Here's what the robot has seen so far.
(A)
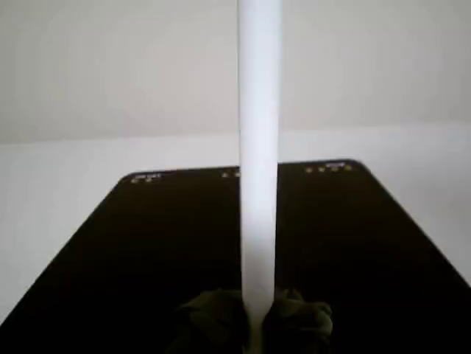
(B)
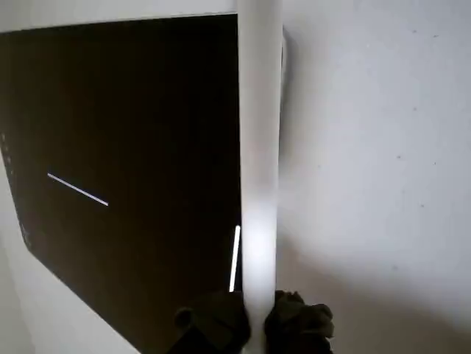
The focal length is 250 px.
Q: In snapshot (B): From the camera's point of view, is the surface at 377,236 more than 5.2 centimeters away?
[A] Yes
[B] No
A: [A] Yes
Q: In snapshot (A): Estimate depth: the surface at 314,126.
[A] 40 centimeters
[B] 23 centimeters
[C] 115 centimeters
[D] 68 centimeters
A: [A] 40 centimeters
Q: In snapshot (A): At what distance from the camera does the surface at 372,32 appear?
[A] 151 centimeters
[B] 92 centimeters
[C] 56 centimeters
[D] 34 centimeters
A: [D] 34 centimeters
